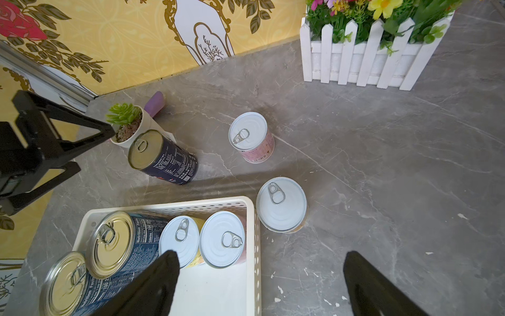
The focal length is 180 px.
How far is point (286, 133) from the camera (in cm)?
37.4
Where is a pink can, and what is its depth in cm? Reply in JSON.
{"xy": [250, 135], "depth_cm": 32.4}
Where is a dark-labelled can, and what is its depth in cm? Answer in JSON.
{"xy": [156, 157], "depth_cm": 30.6}
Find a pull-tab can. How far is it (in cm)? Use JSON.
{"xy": [223, 231], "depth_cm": 27.2}
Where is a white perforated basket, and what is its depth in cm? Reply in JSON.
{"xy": [213, 291], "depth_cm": 30.2}
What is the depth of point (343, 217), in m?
0.29
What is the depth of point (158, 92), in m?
0.51
